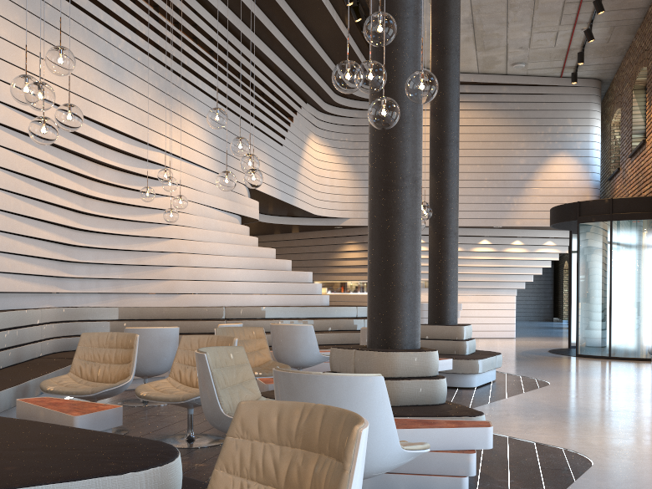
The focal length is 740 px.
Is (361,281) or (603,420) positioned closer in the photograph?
(603,420)

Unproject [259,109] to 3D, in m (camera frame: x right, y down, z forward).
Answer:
(-1.17, -2.36, 13.11)

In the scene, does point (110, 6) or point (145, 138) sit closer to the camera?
point (110, 6)

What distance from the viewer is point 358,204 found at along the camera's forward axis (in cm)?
1743

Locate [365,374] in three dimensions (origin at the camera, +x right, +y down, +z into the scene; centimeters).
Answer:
(16, 54, 300)

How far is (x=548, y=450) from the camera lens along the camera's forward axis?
5.17 metres

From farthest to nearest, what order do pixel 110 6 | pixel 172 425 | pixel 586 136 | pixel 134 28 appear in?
1. pixel 586 136
2. pixel 134 28
3. pixel 110 6
4. pixel 172 425

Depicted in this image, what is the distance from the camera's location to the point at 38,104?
4.21 m

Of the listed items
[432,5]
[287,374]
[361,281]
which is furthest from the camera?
[361,281]

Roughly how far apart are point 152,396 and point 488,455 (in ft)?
7.70

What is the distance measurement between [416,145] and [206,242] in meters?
5.49

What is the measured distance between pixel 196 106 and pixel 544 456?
23.4ft

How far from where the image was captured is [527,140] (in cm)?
1749

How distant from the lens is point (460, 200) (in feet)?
57.1

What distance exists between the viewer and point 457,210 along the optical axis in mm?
9485

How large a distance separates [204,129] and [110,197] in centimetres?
239

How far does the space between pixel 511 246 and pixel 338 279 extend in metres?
4.38

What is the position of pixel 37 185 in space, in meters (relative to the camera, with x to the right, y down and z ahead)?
(-2.77, -0.57, 7.06)

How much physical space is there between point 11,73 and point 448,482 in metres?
5.06

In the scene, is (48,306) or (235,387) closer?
(235,387)

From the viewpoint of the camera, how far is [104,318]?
9.15 m

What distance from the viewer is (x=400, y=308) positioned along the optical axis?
5033mm

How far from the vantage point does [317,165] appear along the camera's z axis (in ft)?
55.3
